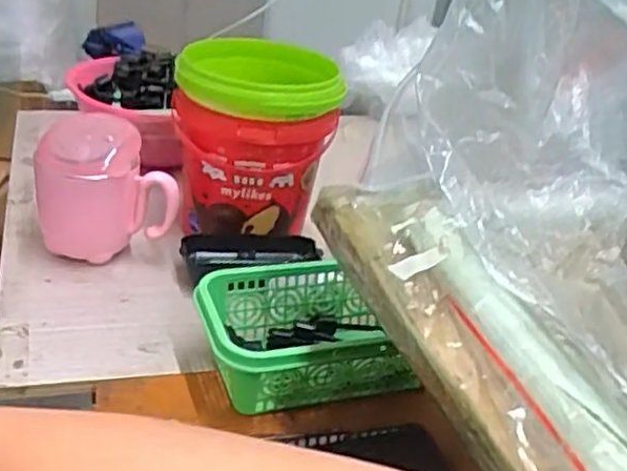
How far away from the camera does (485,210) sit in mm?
310

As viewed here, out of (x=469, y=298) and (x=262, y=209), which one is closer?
(x=469, y=298)

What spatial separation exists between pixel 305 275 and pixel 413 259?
0.512ft

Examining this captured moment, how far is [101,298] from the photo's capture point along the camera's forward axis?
1.703ft

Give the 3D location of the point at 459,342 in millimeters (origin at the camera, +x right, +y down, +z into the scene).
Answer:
(59, 43, 293)

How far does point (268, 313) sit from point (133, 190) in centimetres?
14.2

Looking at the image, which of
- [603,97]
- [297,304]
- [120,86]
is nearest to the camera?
[603,97]

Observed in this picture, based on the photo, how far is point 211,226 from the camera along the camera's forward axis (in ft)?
1.880

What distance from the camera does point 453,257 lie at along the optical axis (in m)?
0.331

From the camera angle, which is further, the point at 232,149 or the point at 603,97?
the point at 232,149

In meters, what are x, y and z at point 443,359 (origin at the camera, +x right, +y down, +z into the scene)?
(0.051, 0.049, 0.285)

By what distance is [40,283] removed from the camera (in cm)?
52.3

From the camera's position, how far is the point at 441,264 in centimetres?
33.1

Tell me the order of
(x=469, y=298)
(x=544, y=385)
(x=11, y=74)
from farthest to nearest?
1. (x=11, y=74)
2. (x=469, y=298)
3. (x=544, y=385)

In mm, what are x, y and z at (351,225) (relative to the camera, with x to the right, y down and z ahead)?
(19, -5, 371)

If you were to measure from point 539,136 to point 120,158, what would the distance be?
303mm

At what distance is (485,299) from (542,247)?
0.134 feet

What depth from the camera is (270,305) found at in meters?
0.483

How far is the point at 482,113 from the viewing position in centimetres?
31.8

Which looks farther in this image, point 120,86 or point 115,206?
point 120,86

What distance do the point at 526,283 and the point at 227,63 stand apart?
0.390 meters

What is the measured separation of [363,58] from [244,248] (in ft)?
1.399

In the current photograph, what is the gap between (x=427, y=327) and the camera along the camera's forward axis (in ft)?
1.000
